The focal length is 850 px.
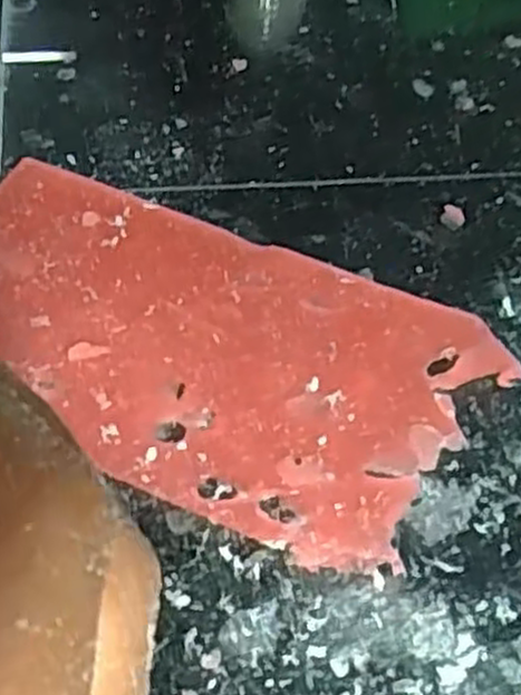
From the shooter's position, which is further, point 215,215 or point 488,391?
point 215,215

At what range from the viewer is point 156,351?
0.668 feet

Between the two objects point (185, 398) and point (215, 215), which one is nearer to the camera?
point (185, 398)

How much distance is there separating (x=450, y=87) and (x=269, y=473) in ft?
0.497

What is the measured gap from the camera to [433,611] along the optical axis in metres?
0.180

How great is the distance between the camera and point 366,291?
0.726 ft

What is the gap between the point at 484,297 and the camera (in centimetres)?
22.9

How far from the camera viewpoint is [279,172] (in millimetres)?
247

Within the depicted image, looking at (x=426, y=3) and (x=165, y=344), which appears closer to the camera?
(x=165, y=344)

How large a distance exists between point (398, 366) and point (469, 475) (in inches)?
1.17

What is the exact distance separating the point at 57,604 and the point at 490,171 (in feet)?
0.711

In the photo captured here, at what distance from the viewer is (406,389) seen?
20.5cm

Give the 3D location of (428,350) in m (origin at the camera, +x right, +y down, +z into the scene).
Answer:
(0.041, 0.001, 0.212)

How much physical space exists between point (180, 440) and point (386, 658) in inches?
2.44

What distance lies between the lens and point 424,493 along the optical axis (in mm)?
193

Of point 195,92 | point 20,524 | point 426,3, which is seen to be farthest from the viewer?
point 426,3

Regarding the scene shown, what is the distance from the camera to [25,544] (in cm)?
7.2

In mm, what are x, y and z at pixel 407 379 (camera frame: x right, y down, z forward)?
(35, 7, 206)

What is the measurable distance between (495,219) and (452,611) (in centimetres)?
11.4

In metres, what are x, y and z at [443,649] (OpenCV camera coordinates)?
(0.036, 0.060, 0.176)

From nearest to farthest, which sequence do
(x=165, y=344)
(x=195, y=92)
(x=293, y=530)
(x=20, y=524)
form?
(x=20, y=524)
(x=293, y=530)
(x=165, y=344)
(x=195, y=92)

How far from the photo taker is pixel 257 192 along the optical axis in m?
0.244

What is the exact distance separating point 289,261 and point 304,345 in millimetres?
26
